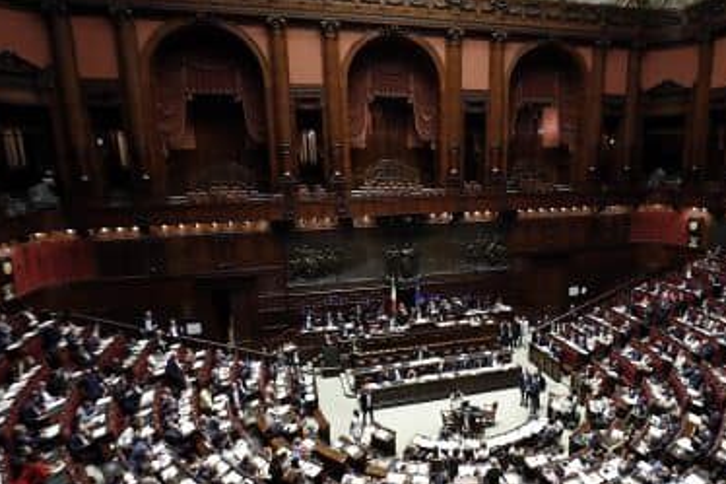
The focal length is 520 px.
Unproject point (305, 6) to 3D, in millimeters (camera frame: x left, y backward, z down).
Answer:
(1807, -18592, -8015)

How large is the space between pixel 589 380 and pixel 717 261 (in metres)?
8.32

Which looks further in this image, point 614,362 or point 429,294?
point 429,294

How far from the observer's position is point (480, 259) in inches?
809

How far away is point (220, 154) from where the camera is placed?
20638 mm

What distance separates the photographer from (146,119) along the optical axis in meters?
18.4

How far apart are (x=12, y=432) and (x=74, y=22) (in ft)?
43.1

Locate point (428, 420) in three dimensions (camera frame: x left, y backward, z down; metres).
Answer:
(-1.83, -13.94, 4.87)

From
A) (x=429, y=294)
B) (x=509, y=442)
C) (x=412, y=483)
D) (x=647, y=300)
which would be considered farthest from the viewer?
(x=429, y=294)

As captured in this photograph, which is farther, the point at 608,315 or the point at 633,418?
the point at 608,315

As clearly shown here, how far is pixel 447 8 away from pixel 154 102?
35.4ft

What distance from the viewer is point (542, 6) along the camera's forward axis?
65.2ft

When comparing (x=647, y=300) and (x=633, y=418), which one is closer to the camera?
(x=633, y=418)

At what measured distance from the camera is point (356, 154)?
2144cm

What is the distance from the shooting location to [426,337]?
17949 millimetres

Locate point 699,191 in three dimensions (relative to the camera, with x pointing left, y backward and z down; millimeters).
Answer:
(-13239, -18858, -1995)

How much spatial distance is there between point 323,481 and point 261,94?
14.1 metres

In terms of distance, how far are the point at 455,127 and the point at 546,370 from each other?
9.78 meters

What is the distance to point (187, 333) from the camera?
18.6m

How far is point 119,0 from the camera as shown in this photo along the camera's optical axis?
1751 cm

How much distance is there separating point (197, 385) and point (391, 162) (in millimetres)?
11673

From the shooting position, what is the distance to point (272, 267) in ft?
62.8

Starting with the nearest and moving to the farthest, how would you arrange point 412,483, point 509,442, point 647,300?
1. point 412,483
2. point 509,442
3. point 647,300
